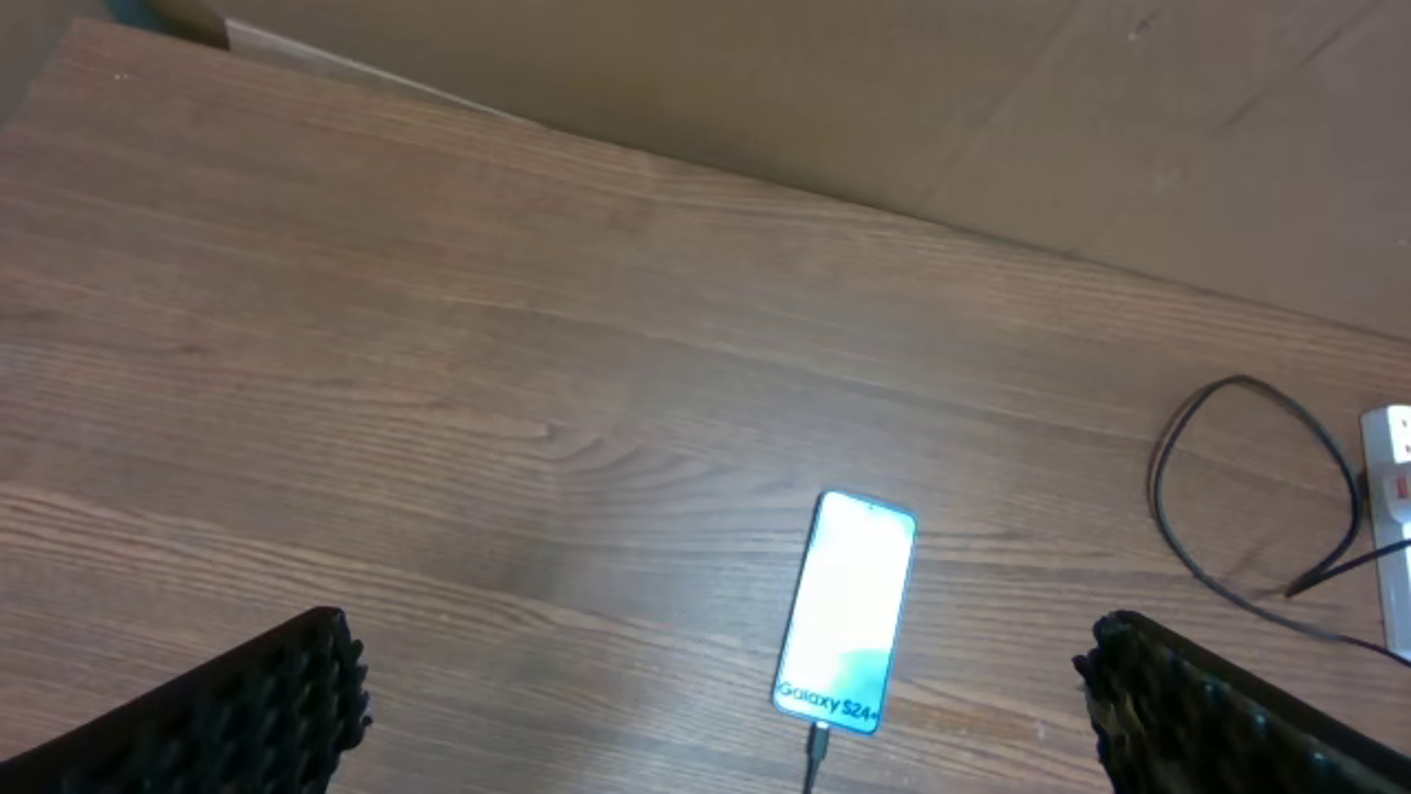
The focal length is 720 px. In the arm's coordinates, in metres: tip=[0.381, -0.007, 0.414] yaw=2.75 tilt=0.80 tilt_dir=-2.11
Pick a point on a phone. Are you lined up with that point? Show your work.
Phone: at (845, 620)
Going straight down, the gripper lands at: (612, 643)
Offset right in the picture: about 0.163 m
Offset up in the picture: about 0.017 m
Picture right, in the arm's axes = (cos(yaw), sin(yaw)) = (cos(2.75), sin(2.75)) = (-0.924, 0.382)
Picture up, in the arm's axes = (-sin(yaw), cos(yaw)) = (-0.382, -0.924)
Move = offset right * picture right + offset up * picture up = 0.163 * (-0.924, 0.382) + 0.017 * (-0.382, -0.924) = (-0.157, 0.047) m
Goal = tip + move = (0.381, -0.007) + (-0.157, 0.047) = (0.224, 0.040) m
Length of the move = sqrt((-0.157)^2 + 0.047^2) = 0.164 m
Lined up (within 0.02 m)? 0.164 >= 0.02, so no
